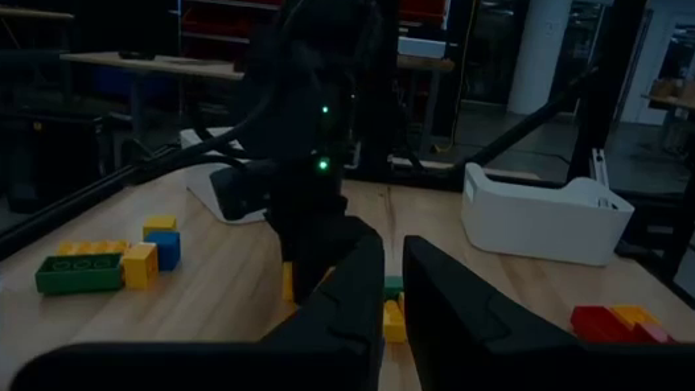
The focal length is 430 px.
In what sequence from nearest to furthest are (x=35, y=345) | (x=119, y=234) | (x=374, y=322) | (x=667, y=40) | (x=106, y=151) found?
1. (x=374, y=322)
2. (x=35, y=345)
3. (x=119, y=234)
4. (x=106, y=151)
5. (x=667, y=40)

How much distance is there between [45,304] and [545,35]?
5.100m

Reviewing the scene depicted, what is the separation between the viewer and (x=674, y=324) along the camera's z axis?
0.432 metres

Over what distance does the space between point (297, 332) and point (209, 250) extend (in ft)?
1.469

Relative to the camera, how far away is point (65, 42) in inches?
125.47

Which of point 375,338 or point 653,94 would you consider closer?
point 375,338

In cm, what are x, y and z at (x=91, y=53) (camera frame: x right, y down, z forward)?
(-183.7, -102.1, 307.3)

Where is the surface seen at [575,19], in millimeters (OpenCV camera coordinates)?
(2440, -1888, 4445)

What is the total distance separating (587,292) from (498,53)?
4618mm

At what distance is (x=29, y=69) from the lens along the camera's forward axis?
2.980 metres

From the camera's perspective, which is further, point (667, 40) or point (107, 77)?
point (667, 40)

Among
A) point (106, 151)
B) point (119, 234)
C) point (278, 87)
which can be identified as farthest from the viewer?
point (106, 151)

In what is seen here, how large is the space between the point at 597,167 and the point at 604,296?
295 millimetres

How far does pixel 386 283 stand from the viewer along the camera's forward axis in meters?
0.397

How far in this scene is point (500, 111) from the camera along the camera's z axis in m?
4.785

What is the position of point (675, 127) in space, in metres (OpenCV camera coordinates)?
(3.406, -0.705, 4.297)

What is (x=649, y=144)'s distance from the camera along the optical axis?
4.379m

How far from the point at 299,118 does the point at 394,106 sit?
1.453ft

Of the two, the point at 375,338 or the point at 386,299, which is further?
the point at 386,299

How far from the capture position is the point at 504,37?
14.839ft

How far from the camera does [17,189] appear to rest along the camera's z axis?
232.1 centimetres

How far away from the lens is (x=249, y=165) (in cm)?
34.1

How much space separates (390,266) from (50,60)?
11.355 ft
